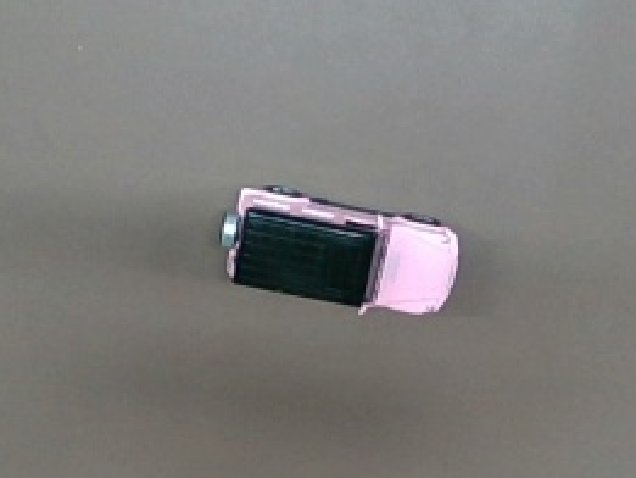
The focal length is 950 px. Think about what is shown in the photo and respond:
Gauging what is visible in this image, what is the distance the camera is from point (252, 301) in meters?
0.552

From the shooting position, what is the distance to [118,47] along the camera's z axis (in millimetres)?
524

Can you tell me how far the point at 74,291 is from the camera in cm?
54.9

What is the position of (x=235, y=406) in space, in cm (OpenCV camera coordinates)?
(-4.9, 10.0, 56.4)

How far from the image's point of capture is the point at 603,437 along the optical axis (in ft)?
1.867

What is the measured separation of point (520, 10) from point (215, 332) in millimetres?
252

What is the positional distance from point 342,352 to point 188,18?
211 mm

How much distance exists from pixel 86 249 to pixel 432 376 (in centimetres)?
21.6

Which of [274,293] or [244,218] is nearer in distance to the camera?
[244,218]

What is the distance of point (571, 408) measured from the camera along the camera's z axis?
0.566 m

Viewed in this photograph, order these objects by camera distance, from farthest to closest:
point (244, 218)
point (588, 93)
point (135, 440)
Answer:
point (135, 440)
point (588, 93)
point (244, 218)

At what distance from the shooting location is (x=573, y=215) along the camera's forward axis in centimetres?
54.5

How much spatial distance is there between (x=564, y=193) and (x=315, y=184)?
142 mm

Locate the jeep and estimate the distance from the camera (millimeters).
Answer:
[339,257], 498 millimeters

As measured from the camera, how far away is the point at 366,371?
0.561m

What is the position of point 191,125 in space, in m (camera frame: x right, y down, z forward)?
(-0.071, -0.064, 0.533)

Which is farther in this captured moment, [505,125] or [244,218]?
[505,125]

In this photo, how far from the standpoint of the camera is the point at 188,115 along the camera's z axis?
20.93 inches
